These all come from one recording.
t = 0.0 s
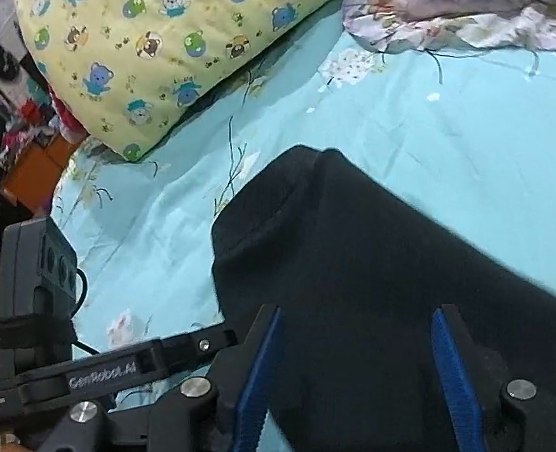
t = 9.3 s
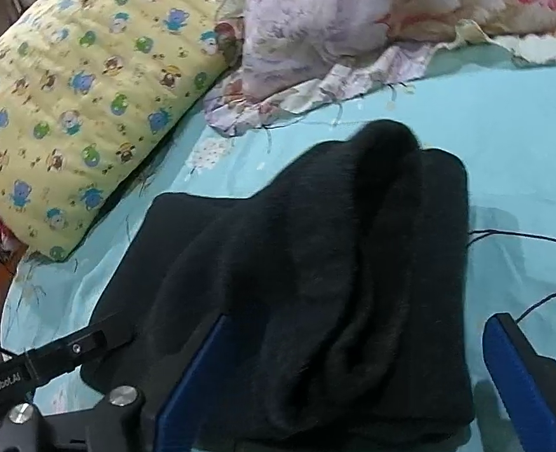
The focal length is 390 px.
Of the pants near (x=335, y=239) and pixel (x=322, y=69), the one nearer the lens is the pants near (x=335, y=239).
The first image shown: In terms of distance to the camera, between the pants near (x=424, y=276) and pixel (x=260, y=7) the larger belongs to pixel (x=260, y=7).
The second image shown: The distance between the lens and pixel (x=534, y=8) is 0.207 m.
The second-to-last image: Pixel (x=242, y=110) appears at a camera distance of 0.419 m.
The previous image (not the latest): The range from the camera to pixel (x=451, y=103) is 0.259 m.
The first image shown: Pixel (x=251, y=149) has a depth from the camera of 0.375 m.
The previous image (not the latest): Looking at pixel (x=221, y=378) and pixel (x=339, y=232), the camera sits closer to pixel (x=221, y=378).
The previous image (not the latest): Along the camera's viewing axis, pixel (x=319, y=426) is 0.186 m out.
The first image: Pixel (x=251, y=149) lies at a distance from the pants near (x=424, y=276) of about 0.236 m.
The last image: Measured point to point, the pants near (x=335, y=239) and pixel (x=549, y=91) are 0.179 m apart.
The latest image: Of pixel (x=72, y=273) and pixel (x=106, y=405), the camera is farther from pixel (x=72, y=273).
